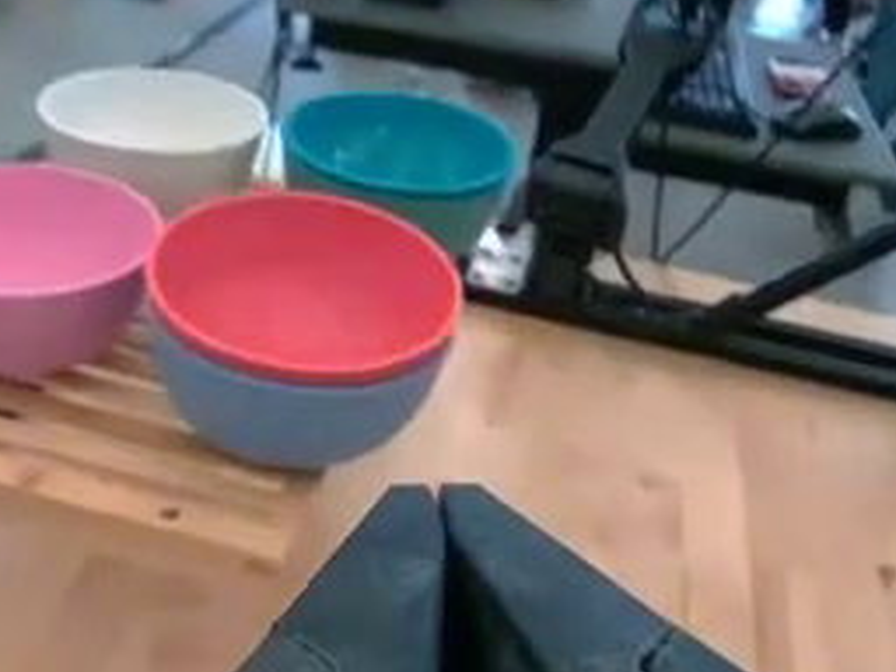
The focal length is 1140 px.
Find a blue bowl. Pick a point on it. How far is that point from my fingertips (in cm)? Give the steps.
Where the fingertips would meet: at (450, 531), depth ≈ 11.0 cm
Blue bowl: at (285, 425), depth ≈ 50.0 cm
Forward = object depth − fingertip depth = 50.0 − 11.0 = 39.0 cm
Right of the fingertips ≈ -3.7 cm
Down from the fingertips ≈ 2.1 cm
Distance = √(forward² + right² + down²) = √(39.0² + (-3.7)² + 2.1²) = 39.2 cm
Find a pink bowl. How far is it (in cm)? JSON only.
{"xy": [5, 246], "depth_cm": 63.1}
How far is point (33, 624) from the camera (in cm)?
66.3
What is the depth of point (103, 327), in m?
0.56
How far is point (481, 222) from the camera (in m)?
0.70
